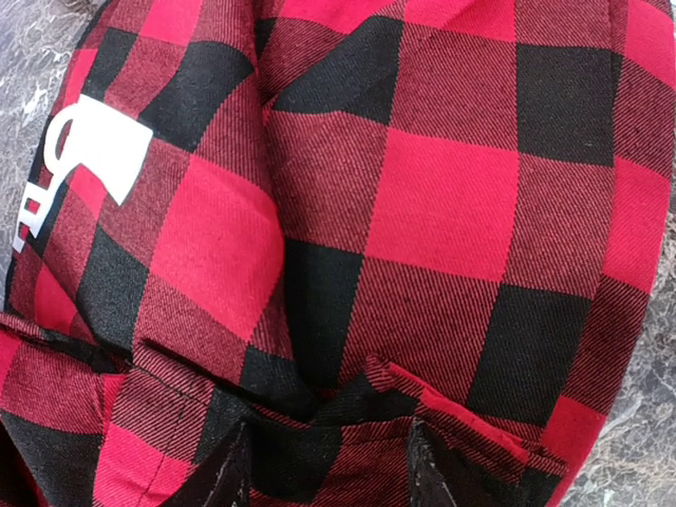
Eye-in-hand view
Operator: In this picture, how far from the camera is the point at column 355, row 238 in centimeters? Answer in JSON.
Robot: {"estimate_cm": 9.6}
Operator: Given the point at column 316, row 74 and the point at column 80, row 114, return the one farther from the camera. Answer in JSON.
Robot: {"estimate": "point at column 80, row 114"}
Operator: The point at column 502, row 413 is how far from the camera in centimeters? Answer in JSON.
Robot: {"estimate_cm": 8.6}
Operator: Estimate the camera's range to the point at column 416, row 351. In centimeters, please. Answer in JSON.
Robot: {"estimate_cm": 9.2}
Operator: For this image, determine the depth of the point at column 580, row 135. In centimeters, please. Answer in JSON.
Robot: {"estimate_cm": 8.4}
